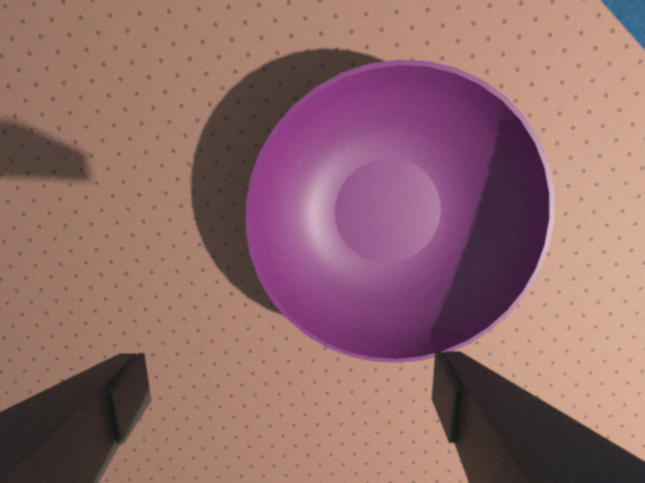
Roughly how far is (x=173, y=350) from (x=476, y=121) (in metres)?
0.29

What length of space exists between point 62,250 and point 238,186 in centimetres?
15.3

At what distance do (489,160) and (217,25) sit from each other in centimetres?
21.2

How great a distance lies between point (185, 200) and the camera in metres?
0.31

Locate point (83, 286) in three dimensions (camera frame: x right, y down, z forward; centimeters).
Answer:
(-19.7, 3.7, 32.6)

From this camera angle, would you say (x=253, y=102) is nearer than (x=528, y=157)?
No

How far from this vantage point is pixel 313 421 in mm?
350

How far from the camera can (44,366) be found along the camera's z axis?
34.5cm

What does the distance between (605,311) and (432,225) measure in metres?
0.16

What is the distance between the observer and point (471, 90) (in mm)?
241

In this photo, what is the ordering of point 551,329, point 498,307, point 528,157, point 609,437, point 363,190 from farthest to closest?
point 609,437, point 551,329, point 363,190, point 498,307, point 528,157

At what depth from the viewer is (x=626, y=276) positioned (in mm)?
312

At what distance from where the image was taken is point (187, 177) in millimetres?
304

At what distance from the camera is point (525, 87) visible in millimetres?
282

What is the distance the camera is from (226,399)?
34.8 centimetres

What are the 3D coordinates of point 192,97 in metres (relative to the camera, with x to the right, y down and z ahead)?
(-0.095, -0.106, 0.290)

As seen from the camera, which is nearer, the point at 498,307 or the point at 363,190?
the point at 498,307
